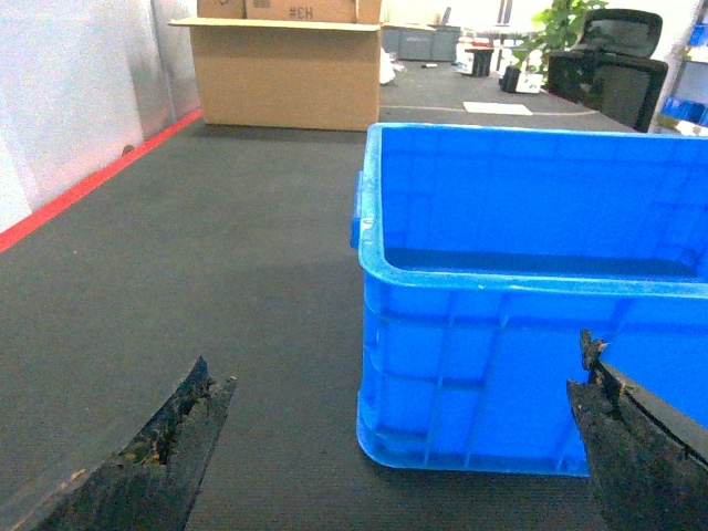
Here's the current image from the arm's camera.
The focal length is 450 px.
**Question:** How far does the spot at pixel <95, 364> lie from the point of view of this shot, in centimeters? Number only.
**Answer:** 40.5

**Question:** The spot at pixel <670, 499>: more than 10 cm from the lens or not? Yes or no?
**Answer:** no

**Question:** Going by depth from the camera, is the spot at pixel <128, 83> the nearer one relative to the spot at pixel <248, 394>? Yes or no?
**Answer:** no

**Question:** What's the depth of the spot at pixel <554, 90> in this frame, in centimeters? Number only.
**Answer:** 187.2

